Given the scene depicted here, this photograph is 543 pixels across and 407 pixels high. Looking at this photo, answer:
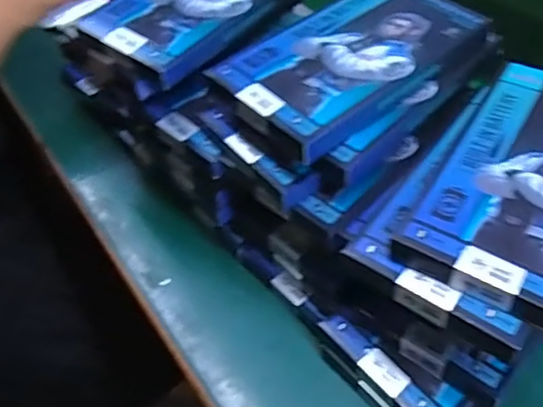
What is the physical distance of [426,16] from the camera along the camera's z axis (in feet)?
1.21

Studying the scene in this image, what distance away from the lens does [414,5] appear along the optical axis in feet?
1.24

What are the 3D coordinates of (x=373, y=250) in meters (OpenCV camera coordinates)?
(0.054, 0.024, 0.303)

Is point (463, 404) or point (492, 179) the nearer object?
point (492, 179)

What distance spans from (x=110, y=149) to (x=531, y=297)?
1.411 feet

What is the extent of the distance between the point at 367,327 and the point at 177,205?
0.21 m

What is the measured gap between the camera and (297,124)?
319 millimetres

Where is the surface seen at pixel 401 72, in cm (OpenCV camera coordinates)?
(7.9, -7.9, 33.9)

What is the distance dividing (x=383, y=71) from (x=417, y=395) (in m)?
0.19

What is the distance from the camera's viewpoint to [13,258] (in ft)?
2.74

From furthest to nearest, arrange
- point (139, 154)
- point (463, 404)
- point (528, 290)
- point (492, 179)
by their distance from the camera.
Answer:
1. point (139, 154)
2. point (463, 404)
3. point (492, 179)
4. point (528, 290)

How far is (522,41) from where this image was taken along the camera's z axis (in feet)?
2.44

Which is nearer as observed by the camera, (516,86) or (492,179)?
(492,179)

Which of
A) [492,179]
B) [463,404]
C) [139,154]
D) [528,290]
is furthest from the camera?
[139,154]

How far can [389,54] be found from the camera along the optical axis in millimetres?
350

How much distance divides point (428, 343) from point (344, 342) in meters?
0.05

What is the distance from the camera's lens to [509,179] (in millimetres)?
299

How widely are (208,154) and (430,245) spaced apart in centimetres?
17.0

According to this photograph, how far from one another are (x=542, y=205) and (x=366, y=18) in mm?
170

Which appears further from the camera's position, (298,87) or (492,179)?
(298,87)

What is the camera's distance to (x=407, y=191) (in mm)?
326

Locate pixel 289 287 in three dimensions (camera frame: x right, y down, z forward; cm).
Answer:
(1.4, 5.8, 41.8)

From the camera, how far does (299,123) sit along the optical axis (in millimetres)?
320
